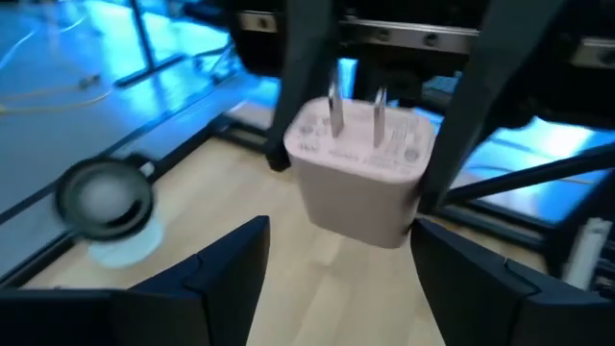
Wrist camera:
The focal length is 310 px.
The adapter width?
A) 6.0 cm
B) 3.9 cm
B
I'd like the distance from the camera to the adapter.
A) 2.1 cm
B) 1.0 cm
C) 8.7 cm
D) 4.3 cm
C
